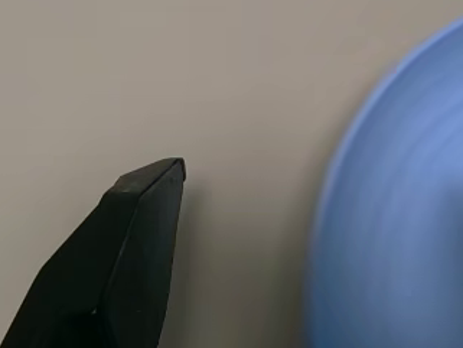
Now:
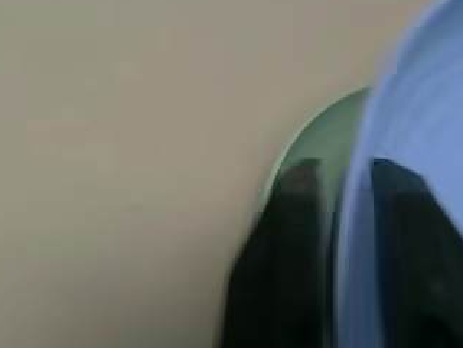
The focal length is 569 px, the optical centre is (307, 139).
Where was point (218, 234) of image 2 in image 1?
out of view
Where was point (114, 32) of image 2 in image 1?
out of view
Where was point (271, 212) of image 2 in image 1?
on the gripper
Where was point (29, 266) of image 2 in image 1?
out of view
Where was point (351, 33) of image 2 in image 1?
out of view
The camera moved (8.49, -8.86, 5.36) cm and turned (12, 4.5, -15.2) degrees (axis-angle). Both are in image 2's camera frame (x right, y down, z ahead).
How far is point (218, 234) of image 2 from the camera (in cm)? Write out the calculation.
Match in image 1: out of view, so can't triangulate
Depth by eye ~ 20.6 cm
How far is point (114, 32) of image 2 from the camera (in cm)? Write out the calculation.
Match in image 1: out of view, so can't triangulate
Depth by eye ~ 25.1 cm
